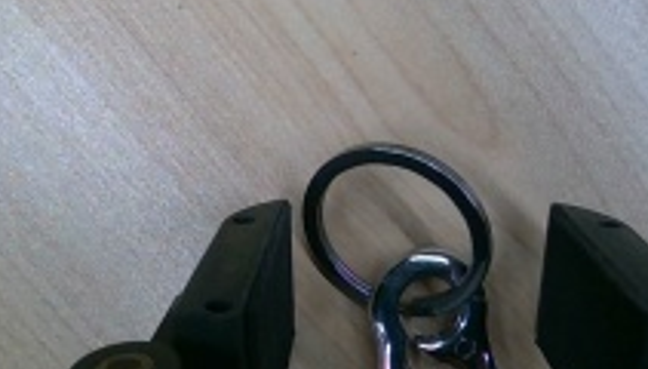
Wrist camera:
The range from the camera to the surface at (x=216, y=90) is 11 cm.
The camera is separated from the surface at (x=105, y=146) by 11 cm.
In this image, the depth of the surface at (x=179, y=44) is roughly 11 cm.
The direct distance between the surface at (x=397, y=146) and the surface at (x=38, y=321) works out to 7 cm.
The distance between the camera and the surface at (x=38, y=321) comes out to 12 cm.
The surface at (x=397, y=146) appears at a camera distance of 11 cm.
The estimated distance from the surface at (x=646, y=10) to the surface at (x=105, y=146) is 9 cm.
